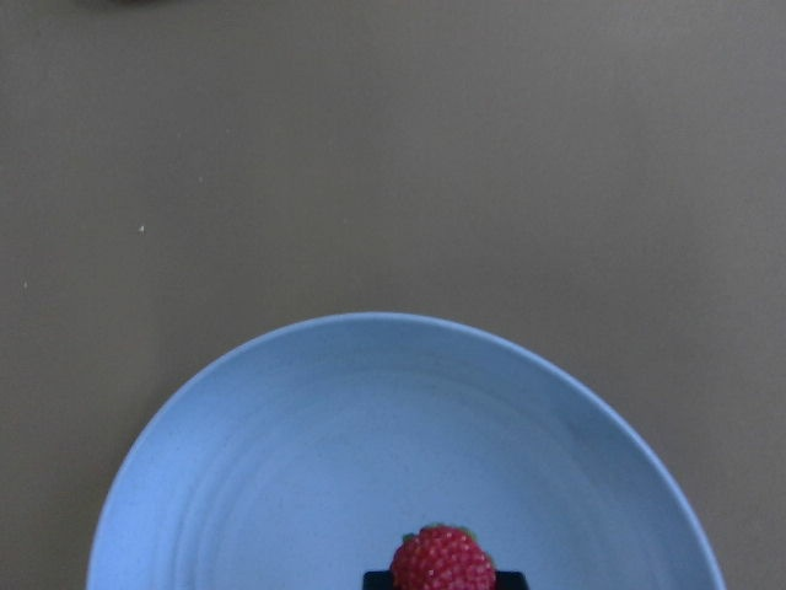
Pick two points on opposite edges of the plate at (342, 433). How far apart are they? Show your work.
True span ≈ 18.4 cm
Edge pixels: (130, 451), (651, 451)
Span in the image = 651 − 130 = 521 px
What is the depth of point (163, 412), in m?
0.212
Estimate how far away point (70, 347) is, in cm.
26.0
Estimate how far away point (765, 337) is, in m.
0.201
